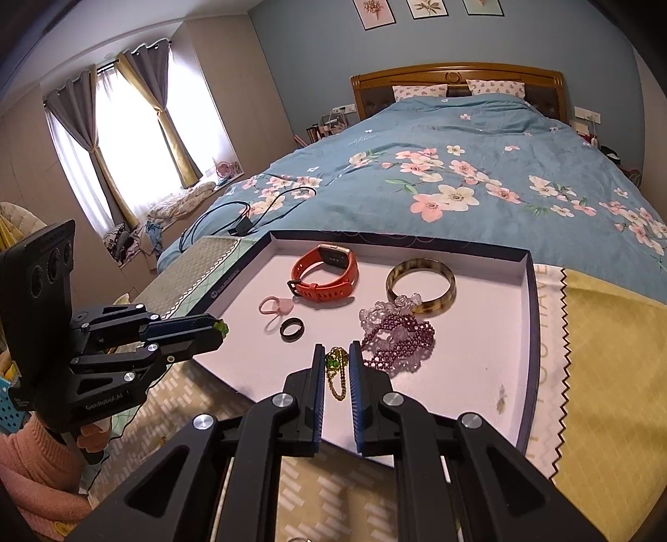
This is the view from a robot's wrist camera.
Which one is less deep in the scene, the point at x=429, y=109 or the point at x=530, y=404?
The point at x=530, y=404
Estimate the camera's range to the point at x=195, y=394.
20.0 cm
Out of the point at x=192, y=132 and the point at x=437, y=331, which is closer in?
The point at x=437, y=331
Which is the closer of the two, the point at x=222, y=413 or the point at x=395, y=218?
The point at x=222, y=413
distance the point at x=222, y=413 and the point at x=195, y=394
4.3 cm
